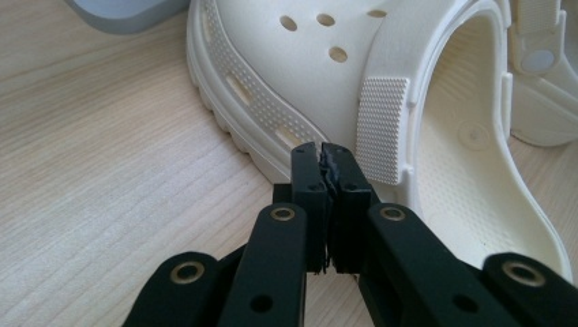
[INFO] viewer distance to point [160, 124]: 16cm
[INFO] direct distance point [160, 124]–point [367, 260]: 13cm
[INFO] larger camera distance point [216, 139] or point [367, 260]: point [216, 139]
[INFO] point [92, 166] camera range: 15cm
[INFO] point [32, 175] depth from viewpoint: 14cm
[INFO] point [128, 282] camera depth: 13cm
